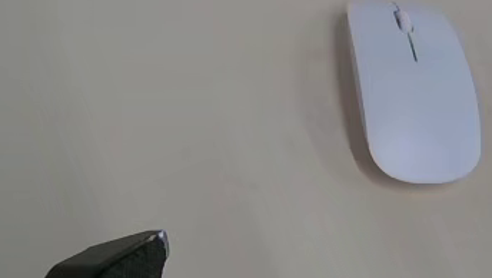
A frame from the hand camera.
Any idea how wide the mouse is?
=> 5.7 centimeters
I want to know how far the mouse is from the camera.
=> 25.9 centimeters
